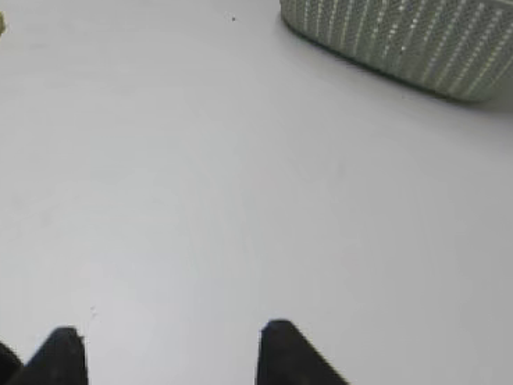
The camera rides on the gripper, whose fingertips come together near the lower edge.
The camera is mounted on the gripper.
For the basket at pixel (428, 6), what's the left/right correction for the gripper, in m?
right by 0.165
Distance from the jaw tips to the basket along the approach axis, in m?
0.345
Looking through the wrist camera, do I go up or down to face the basket head-on?
up
